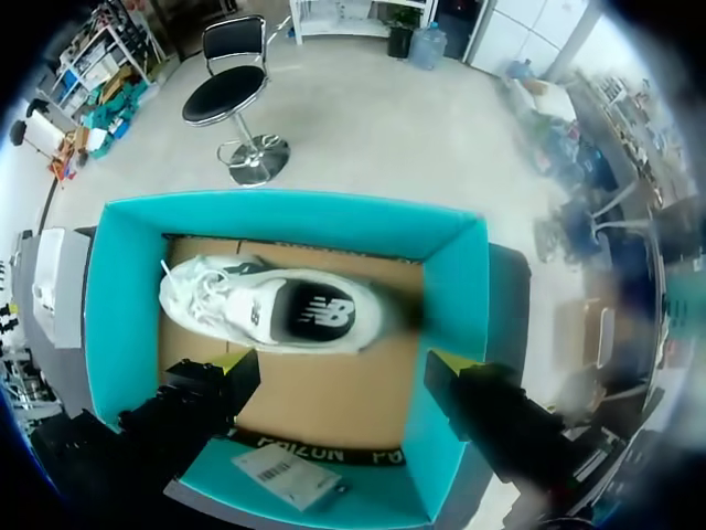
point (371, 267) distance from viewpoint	29.6 cm.
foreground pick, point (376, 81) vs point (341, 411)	Point (341, 411).
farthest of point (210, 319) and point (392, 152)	Point (392, 152).
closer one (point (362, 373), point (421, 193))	Point (362, 373).
